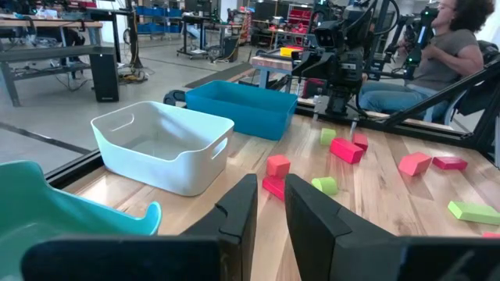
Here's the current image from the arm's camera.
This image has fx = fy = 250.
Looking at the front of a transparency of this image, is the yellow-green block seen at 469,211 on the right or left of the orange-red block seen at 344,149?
right
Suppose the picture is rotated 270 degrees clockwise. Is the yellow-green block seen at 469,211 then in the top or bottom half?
top
